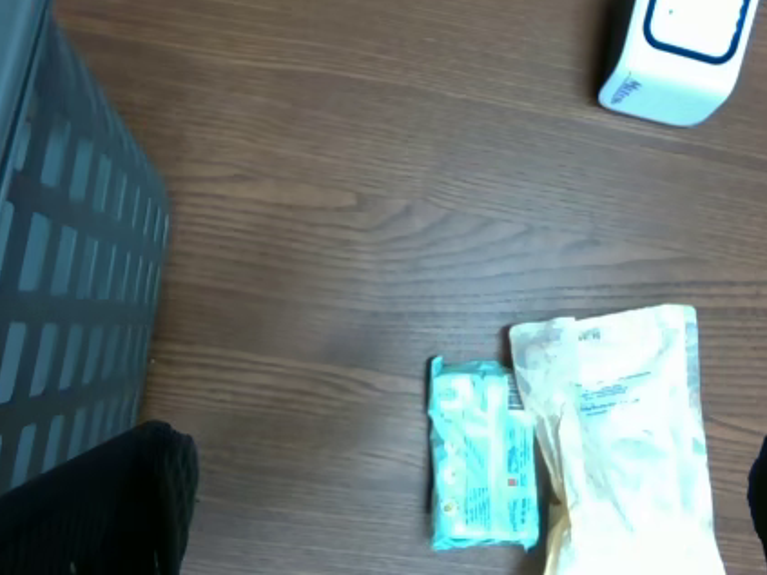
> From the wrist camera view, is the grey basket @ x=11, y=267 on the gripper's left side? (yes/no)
Yes
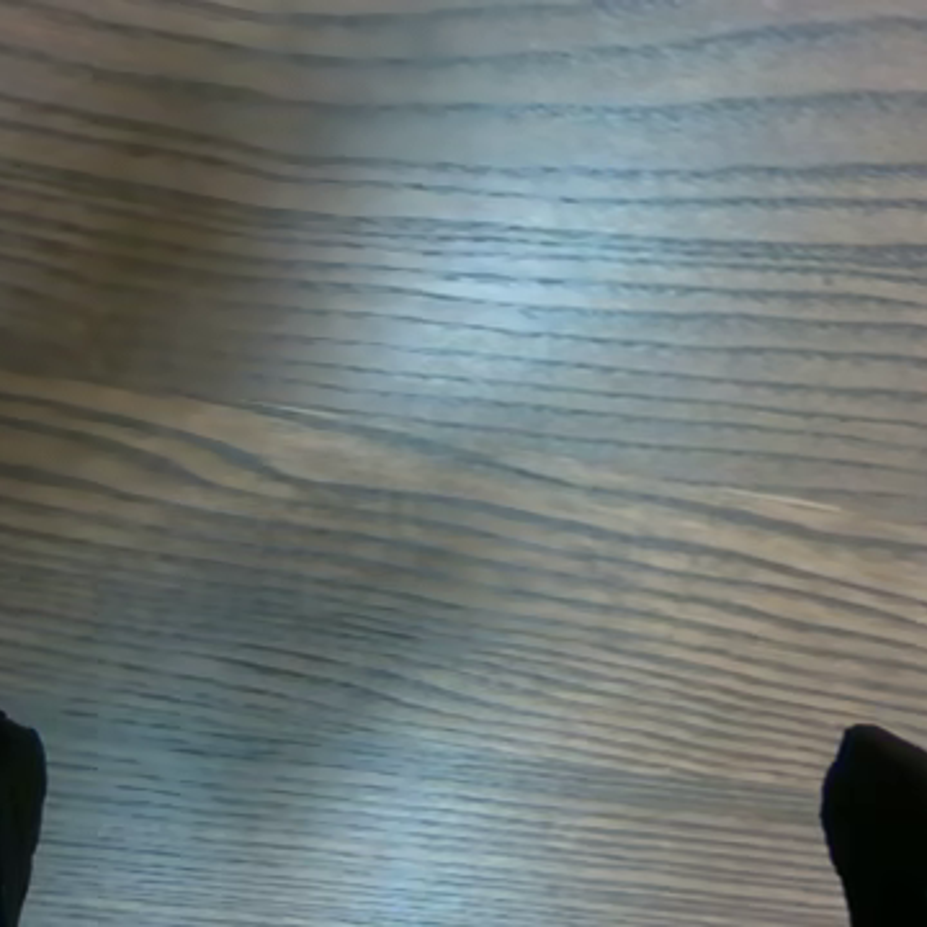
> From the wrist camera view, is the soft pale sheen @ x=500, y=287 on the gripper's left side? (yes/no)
No
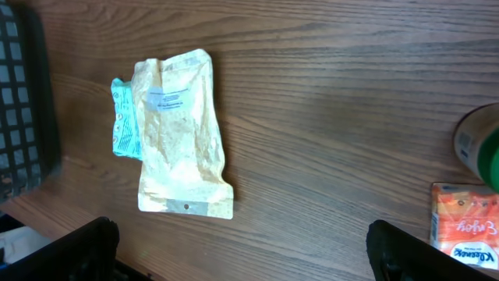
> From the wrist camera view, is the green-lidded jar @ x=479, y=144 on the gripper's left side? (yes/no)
No
